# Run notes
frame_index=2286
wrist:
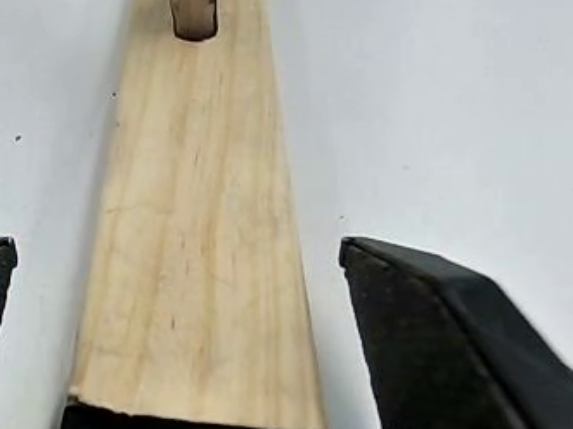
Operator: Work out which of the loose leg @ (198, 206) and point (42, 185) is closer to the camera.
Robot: the loose leg @ (198, 206)
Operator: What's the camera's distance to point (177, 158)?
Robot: roughly 4.2 in
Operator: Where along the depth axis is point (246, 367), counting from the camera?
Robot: roughly 3.2 in
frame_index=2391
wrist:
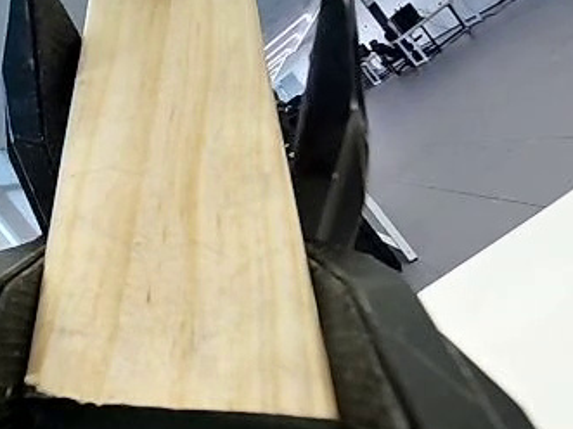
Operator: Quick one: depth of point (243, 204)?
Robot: roughly 3.4 in
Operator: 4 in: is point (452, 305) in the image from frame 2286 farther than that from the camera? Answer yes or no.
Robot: no
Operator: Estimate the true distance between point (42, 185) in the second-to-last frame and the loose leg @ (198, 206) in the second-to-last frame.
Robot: roughly 2.0 in
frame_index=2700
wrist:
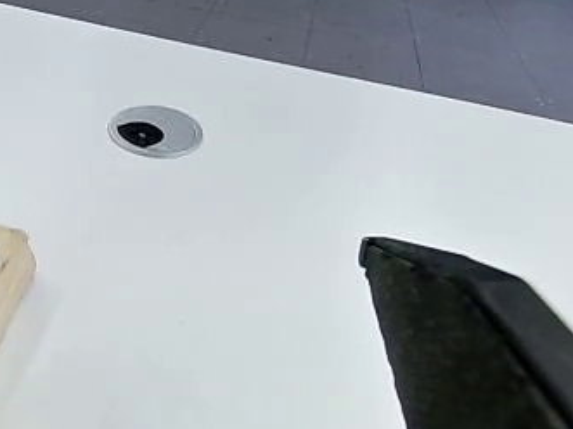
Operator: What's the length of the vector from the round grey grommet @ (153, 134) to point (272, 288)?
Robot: roughly 5.2 in
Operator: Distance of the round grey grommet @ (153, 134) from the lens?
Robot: roughly 12.4 in
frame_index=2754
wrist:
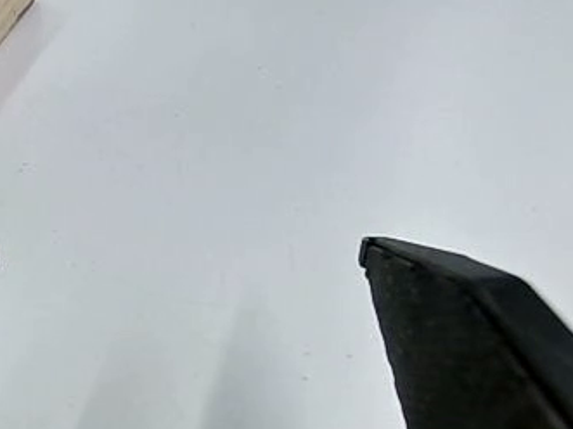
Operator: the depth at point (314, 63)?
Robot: roughly 7.8 in
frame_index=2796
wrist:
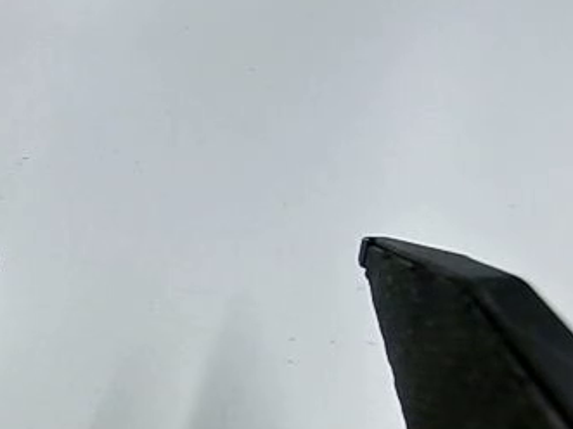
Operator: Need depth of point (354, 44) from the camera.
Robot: roughly 8.4 in
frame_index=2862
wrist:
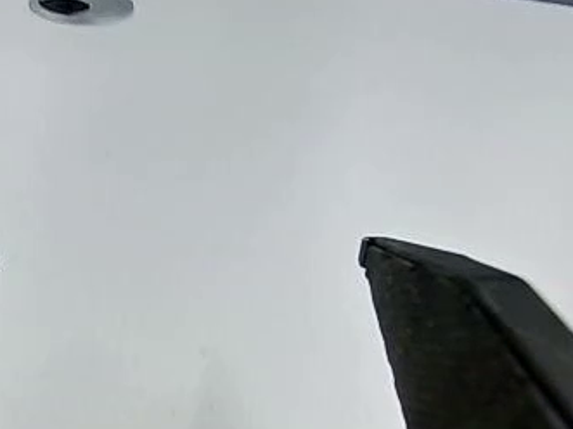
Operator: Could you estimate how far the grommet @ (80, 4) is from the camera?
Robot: roughly 11.4 in
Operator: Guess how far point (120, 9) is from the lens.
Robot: roughly 11.5 in
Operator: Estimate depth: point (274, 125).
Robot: roughly 9.0 in
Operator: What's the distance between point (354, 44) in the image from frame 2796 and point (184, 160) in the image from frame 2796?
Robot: roughly 3.6 in
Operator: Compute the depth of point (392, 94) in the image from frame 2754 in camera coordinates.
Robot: roughly 7.6 in
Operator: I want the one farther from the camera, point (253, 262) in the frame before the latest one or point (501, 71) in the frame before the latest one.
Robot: point (501, 71) in the frame before the latest one
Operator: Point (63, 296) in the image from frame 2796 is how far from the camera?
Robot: roughly 4.8 in
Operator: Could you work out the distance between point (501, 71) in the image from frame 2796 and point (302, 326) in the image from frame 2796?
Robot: roughly 5.5 in
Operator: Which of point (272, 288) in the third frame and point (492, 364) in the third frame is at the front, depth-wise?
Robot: point (492, 364) in the third frame
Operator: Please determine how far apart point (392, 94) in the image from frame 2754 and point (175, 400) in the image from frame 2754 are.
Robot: roughly 5.1 in
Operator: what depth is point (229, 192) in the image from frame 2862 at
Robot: roughly 7.4 in
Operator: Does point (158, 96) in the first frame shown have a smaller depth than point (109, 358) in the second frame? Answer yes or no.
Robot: no
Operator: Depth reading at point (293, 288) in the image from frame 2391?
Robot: roughly 3.0 in
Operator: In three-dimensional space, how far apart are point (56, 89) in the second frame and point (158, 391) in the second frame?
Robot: roughly 3.1 in
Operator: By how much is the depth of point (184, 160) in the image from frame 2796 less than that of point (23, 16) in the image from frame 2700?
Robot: 9.5 in
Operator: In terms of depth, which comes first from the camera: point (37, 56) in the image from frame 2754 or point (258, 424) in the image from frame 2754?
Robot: point (258, 424) in the image from frame 2754
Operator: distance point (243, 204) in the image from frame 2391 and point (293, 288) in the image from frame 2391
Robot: roughly 0.7 in
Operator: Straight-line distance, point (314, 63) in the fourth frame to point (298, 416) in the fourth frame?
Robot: roughly 5.0 in
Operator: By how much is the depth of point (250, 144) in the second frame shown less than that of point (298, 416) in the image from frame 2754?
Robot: 1.0 in
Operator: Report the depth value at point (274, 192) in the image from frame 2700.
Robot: roughly 11.8 in
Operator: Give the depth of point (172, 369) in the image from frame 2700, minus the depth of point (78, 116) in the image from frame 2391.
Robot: 4.2 in
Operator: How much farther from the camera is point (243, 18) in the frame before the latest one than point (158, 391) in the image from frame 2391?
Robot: 5.7 in
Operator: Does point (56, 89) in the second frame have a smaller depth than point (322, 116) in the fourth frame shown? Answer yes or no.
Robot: yes
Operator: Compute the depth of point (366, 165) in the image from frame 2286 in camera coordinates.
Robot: roughly 5.5 in
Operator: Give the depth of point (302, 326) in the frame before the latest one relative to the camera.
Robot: roughly 5.3 in
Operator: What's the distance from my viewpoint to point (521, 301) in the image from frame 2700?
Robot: roughly 2.8 in
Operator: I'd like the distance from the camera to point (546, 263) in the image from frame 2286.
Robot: roughly 5.0 in
